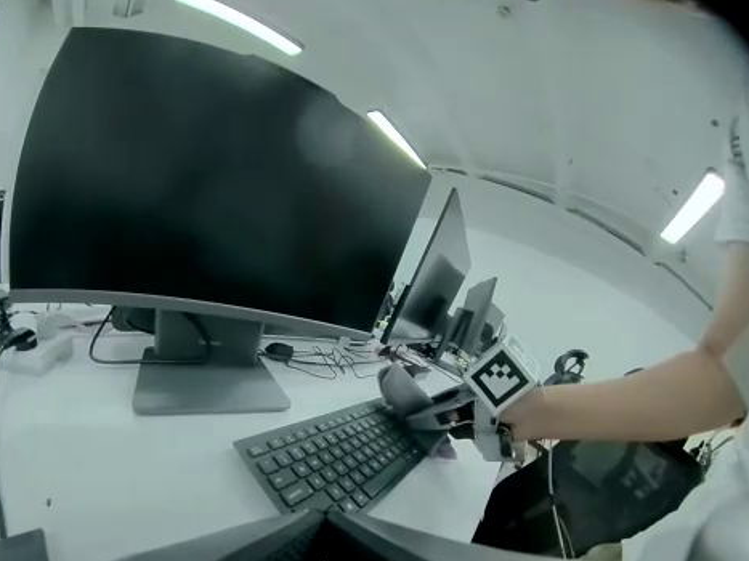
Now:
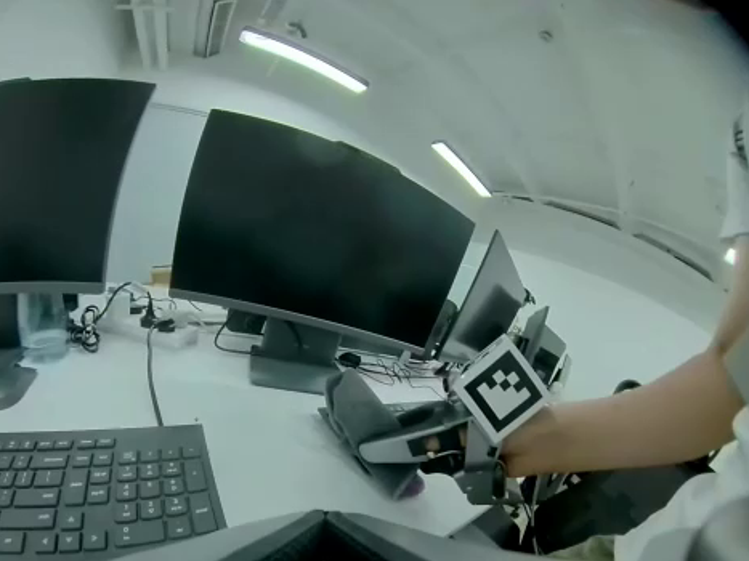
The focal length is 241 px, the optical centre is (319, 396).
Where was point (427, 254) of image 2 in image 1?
[373, 212]
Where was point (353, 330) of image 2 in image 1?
[278, 318]
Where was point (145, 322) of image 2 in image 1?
[0, 341]
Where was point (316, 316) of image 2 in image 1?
[223, 302]
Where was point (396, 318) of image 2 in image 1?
[335, 297]
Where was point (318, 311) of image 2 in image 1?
[225, 295]
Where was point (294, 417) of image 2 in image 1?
[200, 464]
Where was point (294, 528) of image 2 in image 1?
on the gripper
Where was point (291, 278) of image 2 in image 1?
[178, 249]
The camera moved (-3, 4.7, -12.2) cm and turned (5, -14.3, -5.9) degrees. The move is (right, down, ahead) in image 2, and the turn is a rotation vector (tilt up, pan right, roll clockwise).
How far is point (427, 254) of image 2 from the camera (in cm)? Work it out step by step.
Same point in image 1: (373, 212)
Lens distortion: too large to triangulate
Depth ~ 41.9 cm
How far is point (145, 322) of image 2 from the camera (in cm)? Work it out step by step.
Same point in image 1: (0, 341)
Lens distortion: too large to triangulate
Depth ~ 41.2 cm
